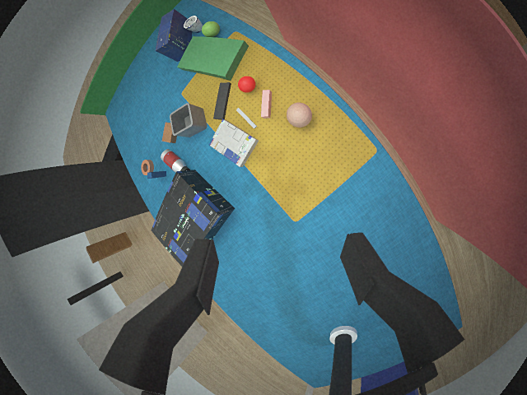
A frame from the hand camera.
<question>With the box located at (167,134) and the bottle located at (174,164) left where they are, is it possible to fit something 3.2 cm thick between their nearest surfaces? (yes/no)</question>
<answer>No.</answer>
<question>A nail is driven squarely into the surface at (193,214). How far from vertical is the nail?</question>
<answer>0°.</answer>
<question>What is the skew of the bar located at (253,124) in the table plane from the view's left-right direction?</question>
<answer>47°.</answer>
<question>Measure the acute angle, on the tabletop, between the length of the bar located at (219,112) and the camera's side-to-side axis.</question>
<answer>80°.</answer>
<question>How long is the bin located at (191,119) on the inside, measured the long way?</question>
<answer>6.8 cm.</answer>
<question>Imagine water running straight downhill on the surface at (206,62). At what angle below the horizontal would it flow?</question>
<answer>0°.</answer>
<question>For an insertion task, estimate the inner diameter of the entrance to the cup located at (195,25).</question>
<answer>4.5 cm.</answer>
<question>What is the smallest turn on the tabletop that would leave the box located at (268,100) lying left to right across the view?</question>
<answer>87°.</answer>
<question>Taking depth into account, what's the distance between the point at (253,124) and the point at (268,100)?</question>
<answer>7.2 cm.</answer>
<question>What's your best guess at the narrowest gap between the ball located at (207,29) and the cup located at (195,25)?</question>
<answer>3.6 cm.</answer>
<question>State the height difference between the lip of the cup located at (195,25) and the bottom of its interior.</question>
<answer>4.8 cm.</answer>
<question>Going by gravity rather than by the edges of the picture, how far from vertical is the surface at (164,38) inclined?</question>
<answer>89°.</answer>
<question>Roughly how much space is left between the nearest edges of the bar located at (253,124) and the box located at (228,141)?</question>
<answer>1.9 cm.</answer>
